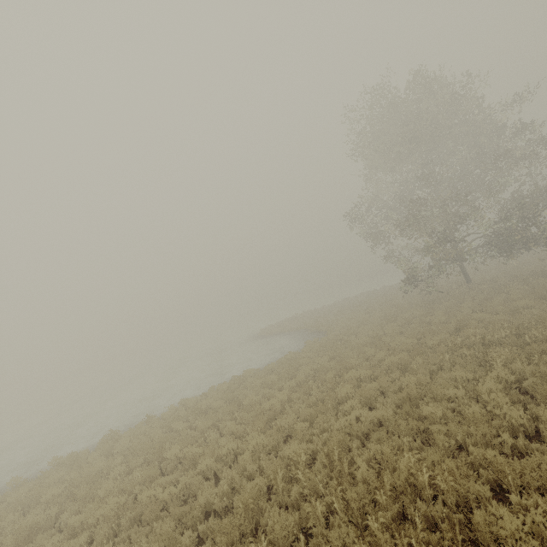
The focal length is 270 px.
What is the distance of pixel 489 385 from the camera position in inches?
304

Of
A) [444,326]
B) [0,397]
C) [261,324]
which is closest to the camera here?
[444,326]

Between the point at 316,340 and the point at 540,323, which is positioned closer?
the point at 540,323

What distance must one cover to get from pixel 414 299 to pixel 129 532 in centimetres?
2395

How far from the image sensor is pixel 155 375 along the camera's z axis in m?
30.0

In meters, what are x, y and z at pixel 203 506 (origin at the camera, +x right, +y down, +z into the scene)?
(-1.75, 5.86, 6.88)

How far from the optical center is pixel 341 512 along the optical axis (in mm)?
5402

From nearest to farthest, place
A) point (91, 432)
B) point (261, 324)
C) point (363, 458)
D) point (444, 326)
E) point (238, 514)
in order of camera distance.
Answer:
point (238, 514), point (363, 458), point (444, 326), point (91, 432), point (261, 324)

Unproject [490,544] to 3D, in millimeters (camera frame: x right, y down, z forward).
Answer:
(3330, 4170, 4203)

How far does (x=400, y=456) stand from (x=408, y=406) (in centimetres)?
204

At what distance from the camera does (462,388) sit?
8.80 m

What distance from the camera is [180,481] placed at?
8.27m

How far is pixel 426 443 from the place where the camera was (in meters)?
6.96

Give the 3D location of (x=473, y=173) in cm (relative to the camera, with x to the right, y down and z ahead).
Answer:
(1604, -807, 2198)

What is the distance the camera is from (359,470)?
20.4 ft

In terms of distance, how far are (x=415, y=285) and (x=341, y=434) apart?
16.2 meters

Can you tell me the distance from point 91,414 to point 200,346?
22435 millimetres

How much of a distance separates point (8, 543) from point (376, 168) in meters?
28.7

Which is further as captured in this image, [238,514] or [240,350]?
[240,350]

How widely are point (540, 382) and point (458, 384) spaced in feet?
6.54

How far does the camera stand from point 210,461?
27.6 ft
